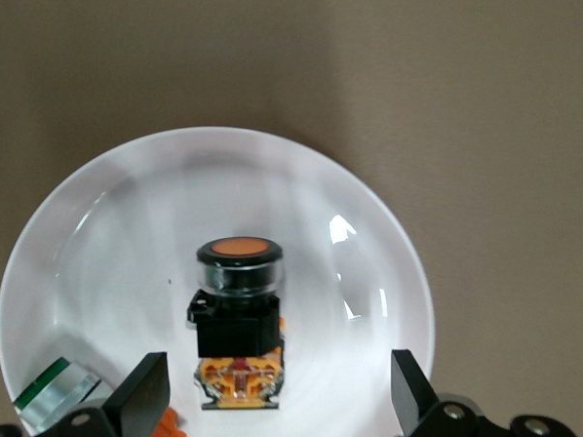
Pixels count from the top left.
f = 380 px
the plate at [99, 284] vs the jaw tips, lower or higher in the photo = higher
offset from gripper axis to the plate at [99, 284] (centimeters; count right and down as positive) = (-8.3, -2.9)
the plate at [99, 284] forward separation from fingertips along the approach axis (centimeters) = 1.2
